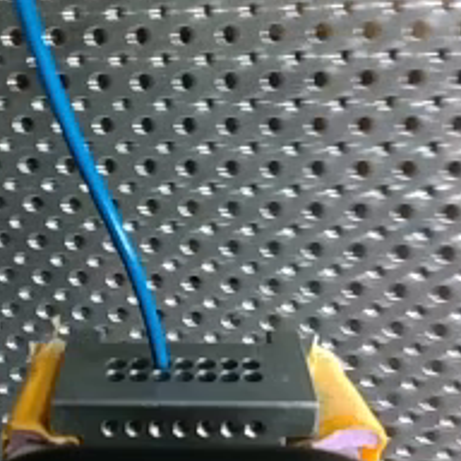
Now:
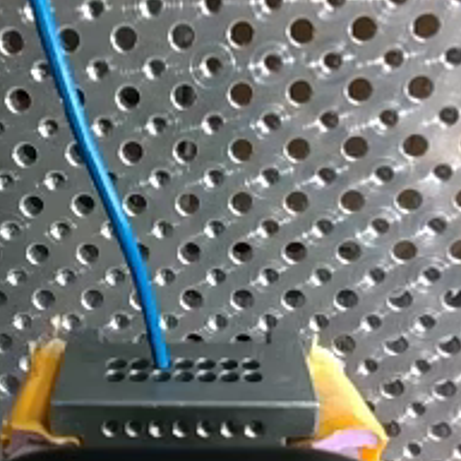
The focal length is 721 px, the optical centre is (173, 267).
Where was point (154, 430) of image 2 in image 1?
moved
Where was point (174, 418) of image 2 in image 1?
on the gripper
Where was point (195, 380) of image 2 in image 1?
on the gripper
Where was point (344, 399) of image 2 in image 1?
on the gripper
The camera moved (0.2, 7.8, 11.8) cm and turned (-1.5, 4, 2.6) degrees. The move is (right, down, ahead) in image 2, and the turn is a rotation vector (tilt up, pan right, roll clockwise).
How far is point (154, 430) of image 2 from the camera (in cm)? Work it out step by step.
Match in image 1: it moved, so can't triangulate
Estimated depth: about 11.4 cm
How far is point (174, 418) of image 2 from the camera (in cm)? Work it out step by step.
Match in image 1: it moves with the camera, so can't triangulate
Estimated depth: about 11.1 cm
